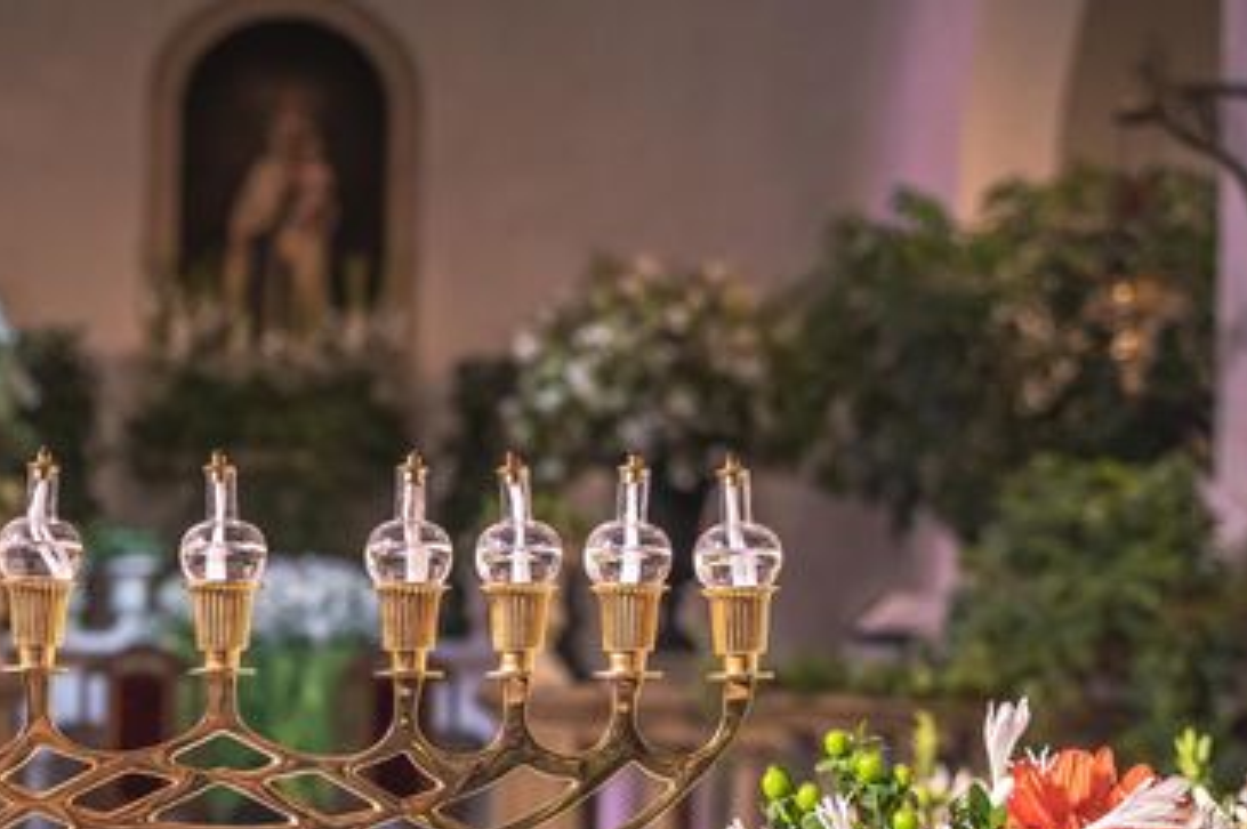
What's the z-distance of the glass oil lamp located at (409, 570) from the camera, in metres?
1.70 metres

Could you tell me the width of the glass oil lamp located at (409, 570), in metres?
0.03 metres

how long the glass oil lamp located at (409, 570) in real life
[metres]
0.08 metres

